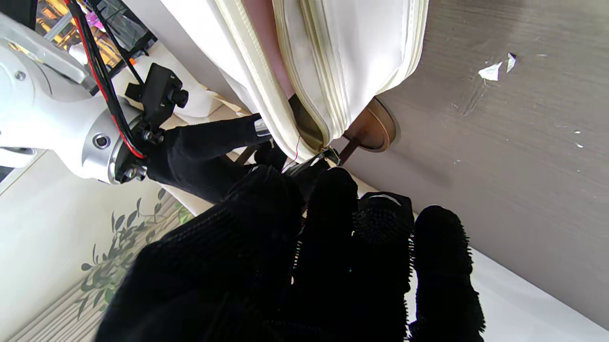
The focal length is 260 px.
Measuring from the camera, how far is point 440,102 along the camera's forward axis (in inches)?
8.96

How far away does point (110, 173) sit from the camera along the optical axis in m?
0.219

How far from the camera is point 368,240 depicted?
96 mm

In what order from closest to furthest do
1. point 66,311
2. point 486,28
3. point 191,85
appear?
point 486,28 → point 66,311 → point 191,85

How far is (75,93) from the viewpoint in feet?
0.685

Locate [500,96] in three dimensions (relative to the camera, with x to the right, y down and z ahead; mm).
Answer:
(143, -60, 182)

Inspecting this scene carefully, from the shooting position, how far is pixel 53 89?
7.76 inches

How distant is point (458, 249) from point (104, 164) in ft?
0.830

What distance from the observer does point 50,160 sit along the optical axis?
796mm

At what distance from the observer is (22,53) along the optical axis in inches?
7.69

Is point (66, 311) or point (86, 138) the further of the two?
point (66, 311)

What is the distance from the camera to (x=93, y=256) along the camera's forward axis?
73.0 centimetres

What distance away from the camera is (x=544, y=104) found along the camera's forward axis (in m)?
0.165

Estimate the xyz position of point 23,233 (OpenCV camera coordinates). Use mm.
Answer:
(-814, 155, 756)

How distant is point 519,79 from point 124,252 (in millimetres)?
842

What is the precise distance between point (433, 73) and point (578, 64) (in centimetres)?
8.6

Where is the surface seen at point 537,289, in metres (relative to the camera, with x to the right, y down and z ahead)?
(0.379, 0.170, 0.405)

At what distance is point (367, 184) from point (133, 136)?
46.3 cm

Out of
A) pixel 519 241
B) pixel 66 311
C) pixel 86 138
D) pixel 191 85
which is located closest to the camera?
pixel 86 138

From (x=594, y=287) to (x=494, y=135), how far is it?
255mm

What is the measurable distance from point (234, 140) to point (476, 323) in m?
0.173

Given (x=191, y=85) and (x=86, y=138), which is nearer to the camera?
(x=86, y=138)
